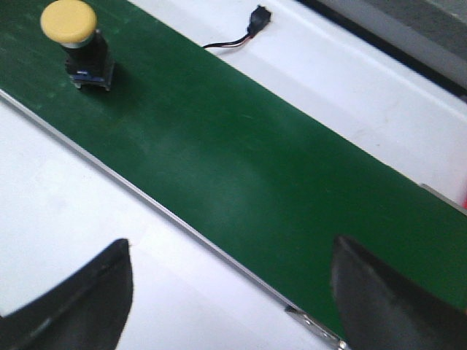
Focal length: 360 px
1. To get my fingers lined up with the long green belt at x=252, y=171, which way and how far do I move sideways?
Just about 1.4 centimetres to the right.
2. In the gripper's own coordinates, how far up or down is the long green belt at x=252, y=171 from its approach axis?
It's 4.2 centimetres down.
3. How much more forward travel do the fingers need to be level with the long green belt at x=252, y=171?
Around 19.1 centimetres to go.
